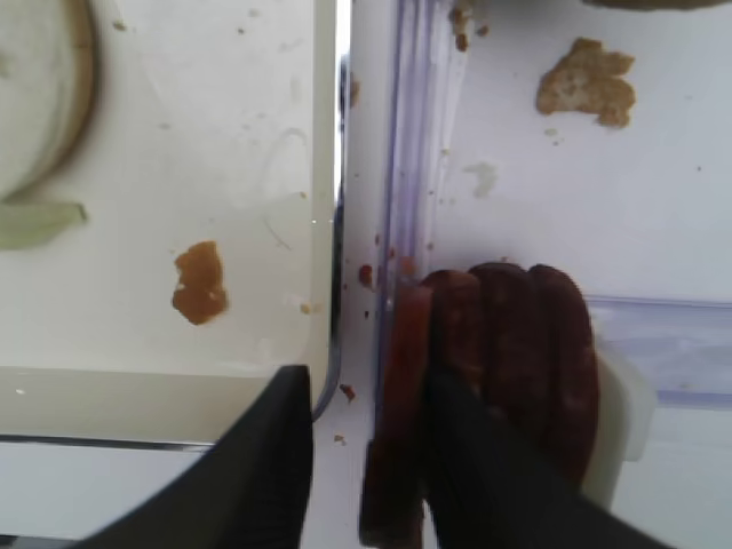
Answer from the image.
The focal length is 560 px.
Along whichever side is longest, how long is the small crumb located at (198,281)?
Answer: 1.0 inches
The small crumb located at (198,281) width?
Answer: 0.5 inches
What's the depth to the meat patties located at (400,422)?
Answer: 4.3 inches
